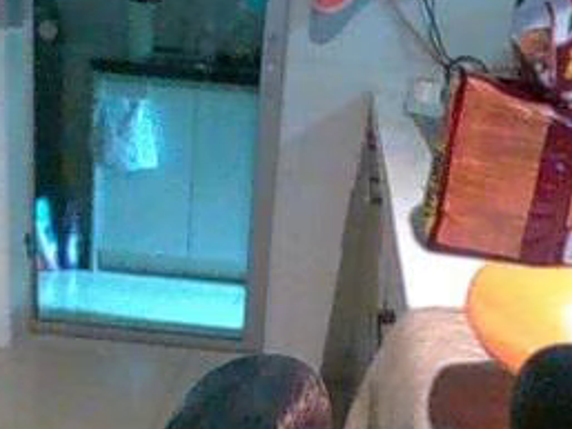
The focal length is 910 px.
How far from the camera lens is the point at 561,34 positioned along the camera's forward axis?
0.591 metres

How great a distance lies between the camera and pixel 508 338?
0.309 metres

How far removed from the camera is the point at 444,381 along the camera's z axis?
1.264ft

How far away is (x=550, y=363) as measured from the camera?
92mm

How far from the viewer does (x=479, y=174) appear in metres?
0.606

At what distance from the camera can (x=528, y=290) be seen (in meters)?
0.359

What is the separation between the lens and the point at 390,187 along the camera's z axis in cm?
85.7
